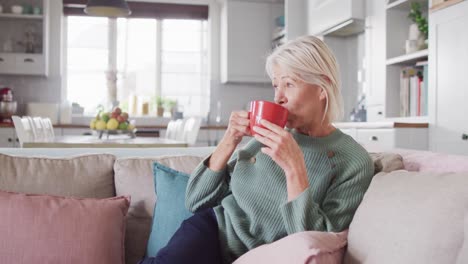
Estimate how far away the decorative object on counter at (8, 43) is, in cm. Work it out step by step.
Edges: (8, 36), (8, 52)
Physical size ≈ 18.6 cm
Apparent size = 52 - 36 = 16 px
Focal length ≈ 510 px
Distance from the camera = focal length * physical size / apparent size = 510 * 18.6 / 16 = 592.9 cm
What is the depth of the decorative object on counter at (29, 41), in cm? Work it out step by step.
Edges: (30, 25), (30, 53)
Physical size ≈ 34.4 cm
Apparent size = 53 - 25 = 28 px
Distance from the camera = focal length * physical size / apparent size = 510 * 34.4 / 28 = 626.6 cm
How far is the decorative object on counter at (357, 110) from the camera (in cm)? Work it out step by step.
Edges: (363, 95), (362, 122)
Physical size ≈ 23.8 cm
Apparent size = sqrt((363 - 362)^2 + (122 - 95)^2) = 27 px
Distance from the camera = focal length * physical size / apparent size = 510 * 23.8 / 27 = 449.6 cm
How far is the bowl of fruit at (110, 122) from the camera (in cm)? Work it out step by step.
Edges: (89, 126), (134, 126)
Physical size ≈ 34.2 cm
Apparent size = 134 - 89 = 45 px
Distance from the camera = focal length * physical size / apparent size = 510 * 34.2 / 45 = 387.6 cm
